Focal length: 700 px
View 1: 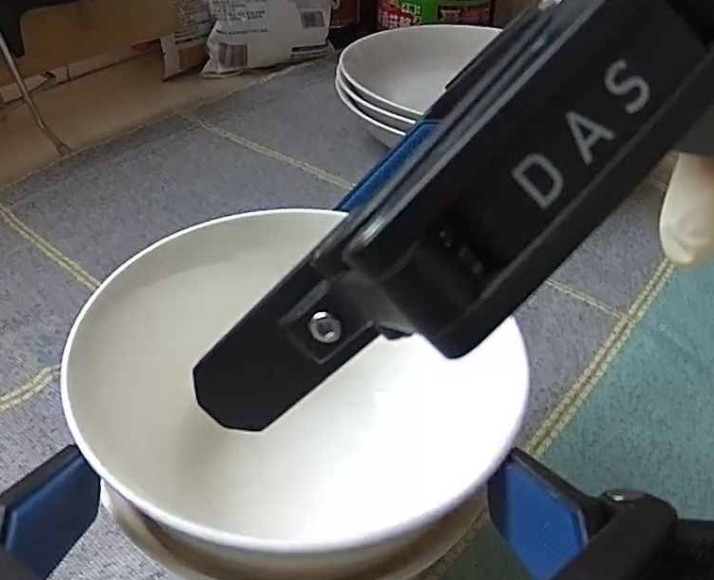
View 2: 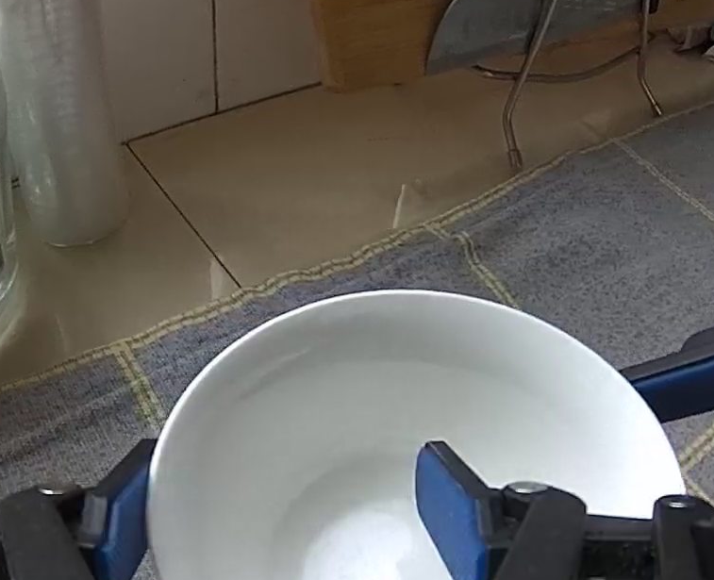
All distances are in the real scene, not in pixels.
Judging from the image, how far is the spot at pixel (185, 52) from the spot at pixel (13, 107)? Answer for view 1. That's roughly 13.5 cm.
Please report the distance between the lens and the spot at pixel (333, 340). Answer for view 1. The spot at pixel (333, 340) sits about 10.6 cm away.
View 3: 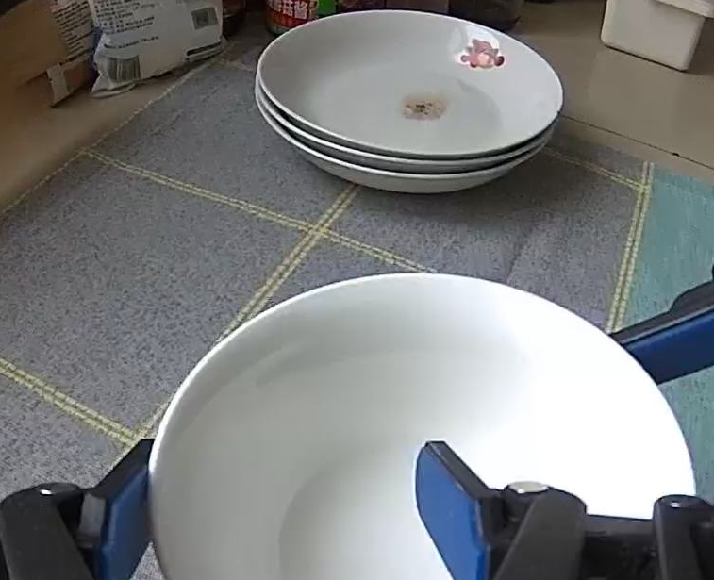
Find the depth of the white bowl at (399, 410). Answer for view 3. Roughly 17.6 cm from the viewpoint.
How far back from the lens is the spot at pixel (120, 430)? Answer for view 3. It's about 25.7 cm away.
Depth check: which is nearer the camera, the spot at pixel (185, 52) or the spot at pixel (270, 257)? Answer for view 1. The closer one is the spot at pixel (270, 257).
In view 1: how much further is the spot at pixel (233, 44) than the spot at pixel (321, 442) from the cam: Roughly 32.4 cm farther from the camera.
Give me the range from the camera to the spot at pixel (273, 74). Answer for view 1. It's about 49.7 cm away.
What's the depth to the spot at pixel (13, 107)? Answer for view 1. It's 44.8 cm away.
